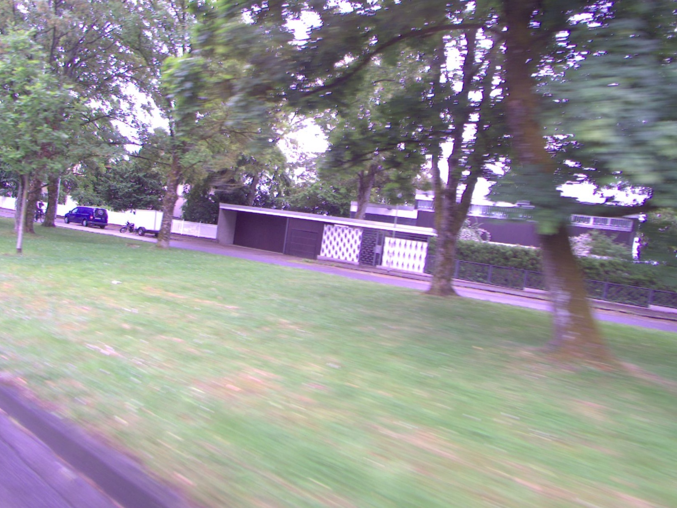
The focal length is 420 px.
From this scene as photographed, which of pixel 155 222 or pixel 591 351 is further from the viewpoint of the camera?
pixel 155 222

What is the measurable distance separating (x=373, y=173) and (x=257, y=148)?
5766 mm

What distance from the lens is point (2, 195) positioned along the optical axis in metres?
55.7

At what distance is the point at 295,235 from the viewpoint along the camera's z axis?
33.2 meters

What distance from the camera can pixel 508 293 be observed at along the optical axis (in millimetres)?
22248

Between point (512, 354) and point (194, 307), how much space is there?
551 centimetres

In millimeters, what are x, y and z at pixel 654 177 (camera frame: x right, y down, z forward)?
(3060, -713, 3975)

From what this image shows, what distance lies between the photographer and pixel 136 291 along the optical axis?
8745 millimetres

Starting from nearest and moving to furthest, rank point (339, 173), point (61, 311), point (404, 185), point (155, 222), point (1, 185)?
point (61, 311) < point (339, 173) < point (404, 185) < point (155, 222) < point (1, 185)

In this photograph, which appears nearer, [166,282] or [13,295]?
[13,295]

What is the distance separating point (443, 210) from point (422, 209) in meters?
21.2

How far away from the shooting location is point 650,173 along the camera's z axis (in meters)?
3.92

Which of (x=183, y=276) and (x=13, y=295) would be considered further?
(x=183, y=276)

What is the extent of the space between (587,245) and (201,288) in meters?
22.7

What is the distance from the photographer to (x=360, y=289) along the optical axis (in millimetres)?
13437

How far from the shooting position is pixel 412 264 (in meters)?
28.4

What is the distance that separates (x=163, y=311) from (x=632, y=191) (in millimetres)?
7062

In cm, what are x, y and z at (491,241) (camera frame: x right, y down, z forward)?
(1167, -91, 3141)

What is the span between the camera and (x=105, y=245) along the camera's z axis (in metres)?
20.2

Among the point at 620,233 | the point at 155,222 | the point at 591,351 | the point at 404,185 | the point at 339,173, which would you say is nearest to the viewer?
the point at 591,351

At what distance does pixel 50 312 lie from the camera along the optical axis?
6163 mm

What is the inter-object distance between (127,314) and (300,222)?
26650 millimetres

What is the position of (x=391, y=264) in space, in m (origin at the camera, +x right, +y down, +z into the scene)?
(3.71, 0.70, 29.10)
